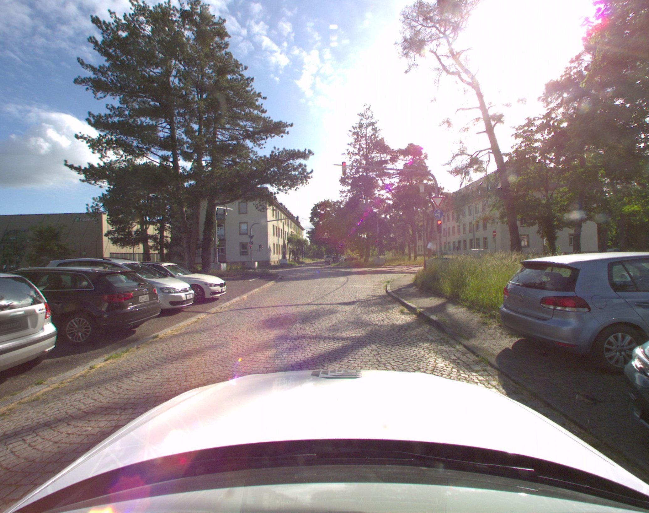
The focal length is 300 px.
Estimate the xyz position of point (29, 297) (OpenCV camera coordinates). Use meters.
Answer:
(-4.23, 0.57, 4.47)

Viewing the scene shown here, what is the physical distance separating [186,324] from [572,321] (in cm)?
788

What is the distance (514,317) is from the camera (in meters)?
4.58

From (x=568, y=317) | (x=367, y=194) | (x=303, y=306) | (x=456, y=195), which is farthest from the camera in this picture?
(x=367, y=194)

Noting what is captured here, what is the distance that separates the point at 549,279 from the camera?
436 cm

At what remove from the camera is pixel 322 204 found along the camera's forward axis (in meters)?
62.0

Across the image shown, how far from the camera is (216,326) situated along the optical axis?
7.23m

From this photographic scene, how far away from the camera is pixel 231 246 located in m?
52.5

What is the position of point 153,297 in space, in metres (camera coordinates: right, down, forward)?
(-3.81, 0.90, 6.91)

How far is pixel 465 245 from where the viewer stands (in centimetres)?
6595

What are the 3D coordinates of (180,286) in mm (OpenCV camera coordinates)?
(-4218, 868, 9014)

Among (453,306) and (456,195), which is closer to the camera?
(453,306)

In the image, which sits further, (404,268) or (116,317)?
(404,268)

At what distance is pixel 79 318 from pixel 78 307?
8.2 inches

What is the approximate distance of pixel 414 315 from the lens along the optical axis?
782 cm

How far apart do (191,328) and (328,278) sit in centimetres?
1373

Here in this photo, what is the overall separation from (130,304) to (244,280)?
48.9 feet

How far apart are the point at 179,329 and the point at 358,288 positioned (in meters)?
8.81

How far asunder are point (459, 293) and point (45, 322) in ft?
30.0

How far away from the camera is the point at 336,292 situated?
12.7m

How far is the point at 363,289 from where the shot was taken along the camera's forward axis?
45.2 feet

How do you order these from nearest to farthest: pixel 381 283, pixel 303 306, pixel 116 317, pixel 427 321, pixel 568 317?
1. pixel 568 317
2. pixel 116 317
3. pixel 427 321
4. pixel 303 306
5. pixel 381 283

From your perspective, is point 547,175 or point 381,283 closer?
point 381,283
